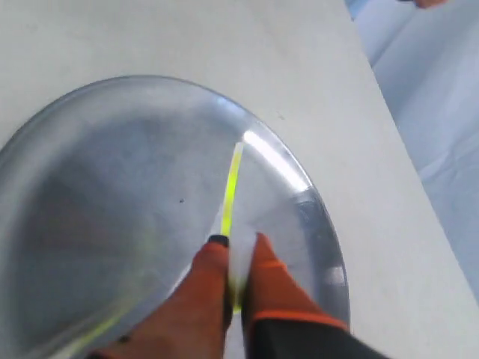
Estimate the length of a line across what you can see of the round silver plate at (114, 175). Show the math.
True size: about 14.8 cm
Edge pixels: (147, 76), (170, 290)
Size in pixels = sqrt((170 - 147)^2 + (290 - 76)^2) = 215 px
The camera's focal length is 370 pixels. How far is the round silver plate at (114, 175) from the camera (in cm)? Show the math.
Distance = focal length * true size / size in pixels = 370 * 14.8 / 215 = 25.5 cm
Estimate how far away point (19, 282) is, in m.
0.182
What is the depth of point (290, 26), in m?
0.446
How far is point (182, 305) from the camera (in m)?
0.076
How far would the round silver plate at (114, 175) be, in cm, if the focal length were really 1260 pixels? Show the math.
Distance = focal length * true size / size in pixels = 1260 * 14.8 / 215 = 86.7 cm
